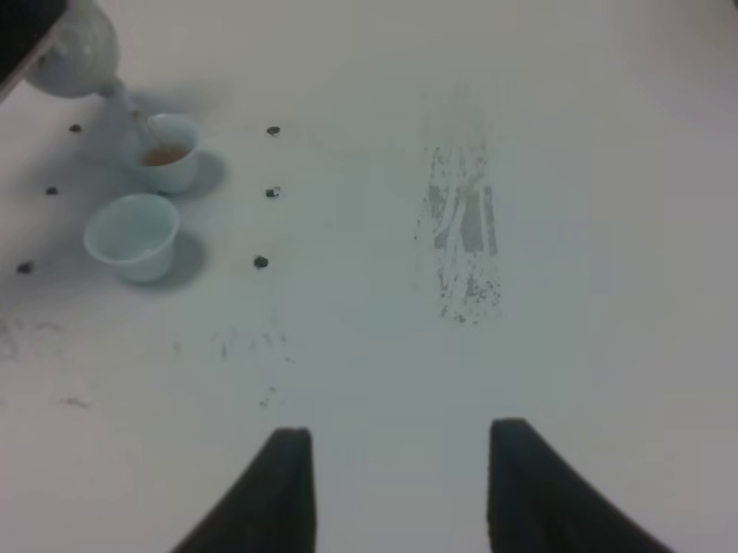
Q1. When you look at this photo, can you tell me which of the two, the filled cup near 168,153 or the spot at 110,442, is positioned farther away from the camera that took it?
A1. filled cup near 168,153

Q2. When you look at this photo, can you tell me which of the two, the spot at 645,404 or the empty cup near 129,236, is positioned farther away from the camera that took it?
A2. empty cup near 129,236

Q3. When you look at this photo, can you tell me which of the two, the spot at 444,467 or the pot near 75,51, is positioned farther away from the camera that took it?
A3. pot near 75,51

